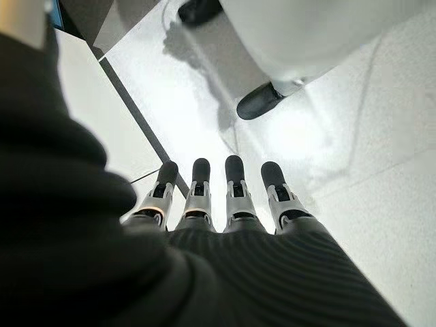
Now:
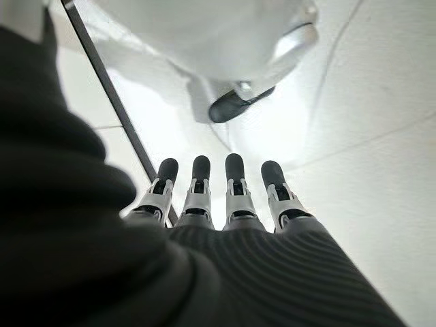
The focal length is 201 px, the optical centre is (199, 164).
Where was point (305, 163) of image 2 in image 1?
[354, 184]
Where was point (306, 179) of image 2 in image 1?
[357, 200]
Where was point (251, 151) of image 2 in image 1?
[293, 175]
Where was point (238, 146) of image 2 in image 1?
hidden
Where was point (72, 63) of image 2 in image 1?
[117, 113]
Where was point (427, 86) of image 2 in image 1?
out of view
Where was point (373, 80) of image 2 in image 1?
[419, 93]
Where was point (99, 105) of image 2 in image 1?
[143, 148]
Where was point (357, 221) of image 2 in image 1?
[417, 240]
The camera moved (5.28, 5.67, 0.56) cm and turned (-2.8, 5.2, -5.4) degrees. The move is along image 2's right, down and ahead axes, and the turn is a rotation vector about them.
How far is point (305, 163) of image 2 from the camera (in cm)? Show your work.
In image 1: (354, 184)
Lens distortion: small
Without the rotation = (354, 184) rotated by (2.8, -5.2, 5.4) degrees = (324, 186)
Parallax in y = 186 - 163 = 23 px
Pixels from centre = 186 - 164 = 22 px
Depth = (focal length * move down - pixels from centre * move ahead) / parallax = (201 * 5.67 - 22 * 0.56) / 23 = (1139.67 - 12.32) / 23 = 1127.35 / 23 = 49.0 cm
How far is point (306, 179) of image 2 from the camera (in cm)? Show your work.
In image 1: (357, 200)
Lens distortion: small
Without the rotation = (357, 200) rotated by (2.8, -5.2, 5.4) degrees = (325, 201)
Parallax in y = 201 - 179 = 22 px
Pixels from centre = 201 - 164 = 37 px
Depth = (focal length * move down - pixels from centre * move ahead) / parallax = (201 * 5.67 - 37 * 0.56) / 22 = (1139.67 - 20.72) / 22 = 1118.95 / 22 = 50.9 cm
